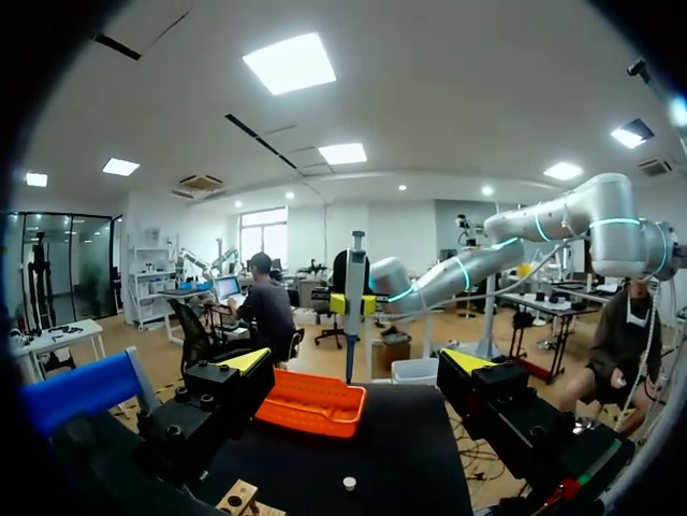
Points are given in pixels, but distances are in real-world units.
The spot at (462, 210) and the spot at (472, 230) sit about 350 centimetres from each other.
The direct distance between the spot at (224, 311) and the spot at (406, 95) works out to 254 centimetres.
In terms of distance to the camera, between the spot at (417, 128) and the spot at (224, 311) the larger belongs to the spot at (417, 128).
In terms of distance to the camera, between the spot at (474, 349) and the spot at (462, 210) the larger belongs to the spot at (462, 210).
Given the spot at (472, 230) and the spot at (406, 95), the farther one from the lens is the spot at (472, 230).
